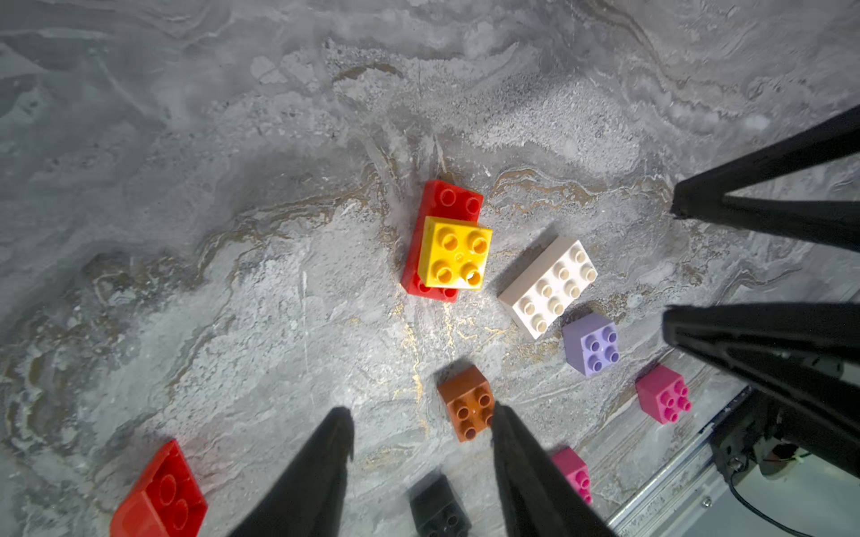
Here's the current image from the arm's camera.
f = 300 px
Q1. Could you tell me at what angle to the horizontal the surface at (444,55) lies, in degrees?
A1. approximately 0 deg

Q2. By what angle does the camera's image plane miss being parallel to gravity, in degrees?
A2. approximately 68 deg

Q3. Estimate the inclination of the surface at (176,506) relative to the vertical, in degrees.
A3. approximately 4 deg

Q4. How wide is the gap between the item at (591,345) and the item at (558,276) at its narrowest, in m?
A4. approximately 0.030m

